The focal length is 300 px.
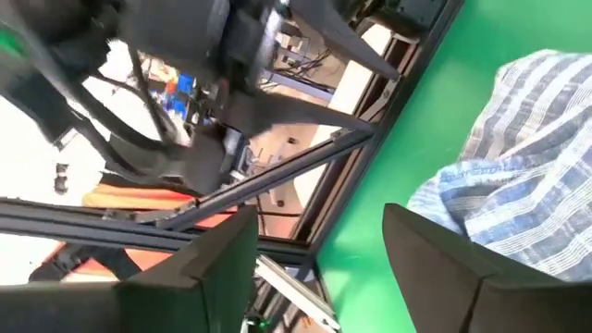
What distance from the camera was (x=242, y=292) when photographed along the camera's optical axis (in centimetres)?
8.1

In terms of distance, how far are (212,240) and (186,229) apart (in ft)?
1.126

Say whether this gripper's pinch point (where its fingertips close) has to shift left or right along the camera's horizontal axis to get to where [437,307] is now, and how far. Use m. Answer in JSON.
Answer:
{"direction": "right", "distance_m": 0.024}

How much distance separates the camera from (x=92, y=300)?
3.4cm

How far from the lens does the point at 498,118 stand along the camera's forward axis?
216mm

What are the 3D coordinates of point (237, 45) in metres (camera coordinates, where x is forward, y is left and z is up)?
(0.175, 0.035, 0.071)

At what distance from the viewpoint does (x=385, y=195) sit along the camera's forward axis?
1.195 ft

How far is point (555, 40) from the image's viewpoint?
0.222 meters

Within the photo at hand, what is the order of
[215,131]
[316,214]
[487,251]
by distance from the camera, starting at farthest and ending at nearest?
[316,214]
[215,131]
[487,251]

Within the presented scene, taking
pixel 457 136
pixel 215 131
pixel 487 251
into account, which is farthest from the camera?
pixel 457 136

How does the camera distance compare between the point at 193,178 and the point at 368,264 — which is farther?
the point at 368,264

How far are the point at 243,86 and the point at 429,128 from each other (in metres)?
0.229

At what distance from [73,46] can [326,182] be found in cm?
32.4

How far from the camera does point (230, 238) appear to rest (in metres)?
0.073

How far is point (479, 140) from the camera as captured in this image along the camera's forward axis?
22.8 cm

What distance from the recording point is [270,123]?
189mm

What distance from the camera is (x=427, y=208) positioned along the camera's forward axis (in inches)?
7.87

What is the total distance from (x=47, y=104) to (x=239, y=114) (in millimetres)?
98

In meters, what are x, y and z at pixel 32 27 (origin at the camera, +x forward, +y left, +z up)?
(0.137, 0.122, 0.065)

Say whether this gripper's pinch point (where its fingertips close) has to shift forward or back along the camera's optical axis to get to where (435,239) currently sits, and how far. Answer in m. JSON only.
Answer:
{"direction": "back", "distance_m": 0.034}

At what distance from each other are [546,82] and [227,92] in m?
0.203

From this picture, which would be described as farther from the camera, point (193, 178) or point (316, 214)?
point (316, 214)

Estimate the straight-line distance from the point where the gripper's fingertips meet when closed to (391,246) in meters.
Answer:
0.025

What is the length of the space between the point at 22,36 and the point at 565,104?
29.3cm

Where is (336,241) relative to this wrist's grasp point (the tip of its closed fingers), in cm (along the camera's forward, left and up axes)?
(32.8, -4.7, -9.0)

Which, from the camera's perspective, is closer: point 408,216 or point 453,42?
point 408,216

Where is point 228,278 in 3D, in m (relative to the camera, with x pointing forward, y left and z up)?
(0.068, 0.015, -0.025)
